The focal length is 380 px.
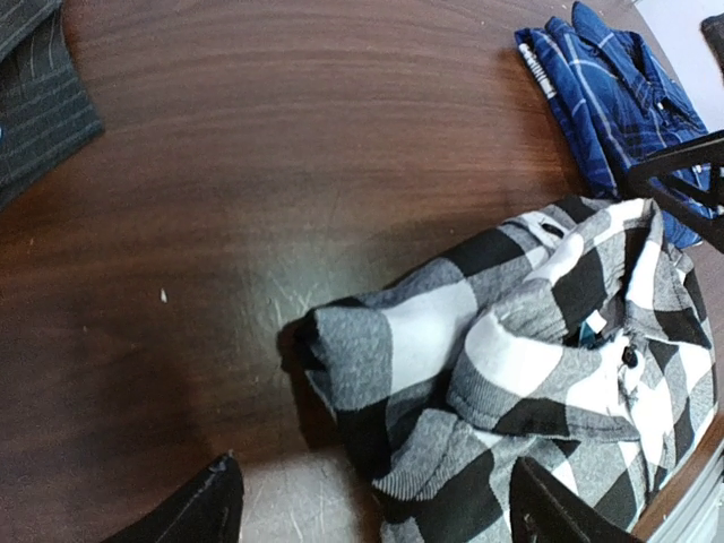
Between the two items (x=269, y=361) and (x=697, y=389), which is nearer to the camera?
(x=269, y=361)

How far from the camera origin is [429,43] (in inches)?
8.65

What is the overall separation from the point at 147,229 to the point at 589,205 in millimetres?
233

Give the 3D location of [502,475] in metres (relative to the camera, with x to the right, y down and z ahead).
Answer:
(0.052, 0.076, 0.131)

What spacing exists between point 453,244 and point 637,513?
0.187 meters

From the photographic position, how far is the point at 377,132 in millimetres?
190

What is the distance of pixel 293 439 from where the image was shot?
149 millimetres

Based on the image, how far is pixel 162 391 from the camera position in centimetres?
13.4

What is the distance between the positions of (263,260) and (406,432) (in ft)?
0.300

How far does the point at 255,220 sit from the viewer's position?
0.525ft

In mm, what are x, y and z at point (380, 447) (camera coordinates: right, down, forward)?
(3, 60, 130)

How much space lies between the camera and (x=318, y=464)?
0.150m

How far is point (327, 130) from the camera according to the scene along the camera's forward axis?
18.1cm

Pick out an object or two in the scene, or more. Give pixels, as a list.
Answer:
- dark striped cloth (34,102)

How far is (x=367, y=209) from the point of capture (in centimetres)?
18.0

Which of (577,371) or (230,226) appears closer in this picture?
(577,371)

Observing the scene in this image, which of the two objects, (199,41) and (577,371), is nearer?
(577,371)

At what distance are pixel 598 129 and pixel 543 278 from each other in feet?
0.515
